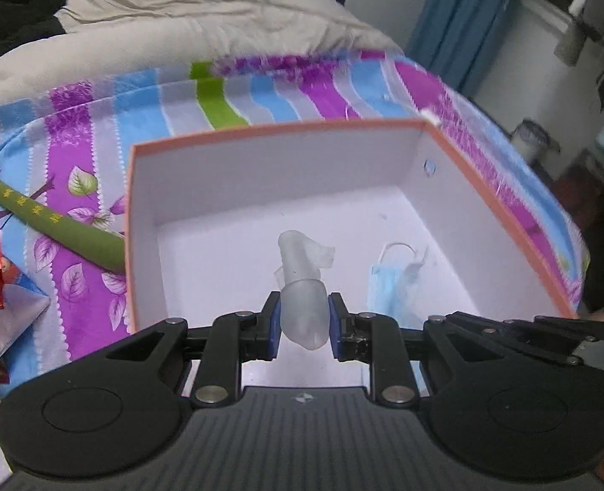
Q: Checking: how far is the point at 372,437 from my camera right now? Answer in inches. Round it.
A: 2 inches
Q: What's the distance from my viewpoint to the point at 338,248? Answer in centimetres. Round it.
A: 37 centimetres
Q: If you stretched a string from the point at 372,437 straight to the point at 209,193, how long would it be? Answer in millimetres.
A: 318 millimetres
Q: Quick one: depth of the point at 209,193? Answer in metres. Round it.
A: 0.33 metres
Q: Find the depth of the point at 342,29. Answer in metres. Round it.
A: 0.63 metres
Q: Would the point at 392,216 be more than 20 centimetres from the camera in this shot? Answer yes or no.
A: yes
